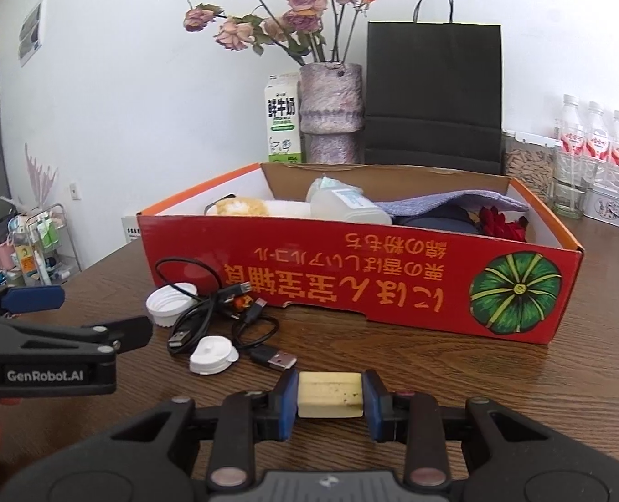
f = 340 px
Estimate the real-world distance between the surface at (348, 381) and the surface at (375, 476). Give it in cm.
7.9 centimeters
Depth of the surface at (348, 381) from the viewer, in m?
0.128 meters
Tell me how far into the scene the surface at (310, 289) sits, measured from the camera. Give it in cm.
23.2 centimeters
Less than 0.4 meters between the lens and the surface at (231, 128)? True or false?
false
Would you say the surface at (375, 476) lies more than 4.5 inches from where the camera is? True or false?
false
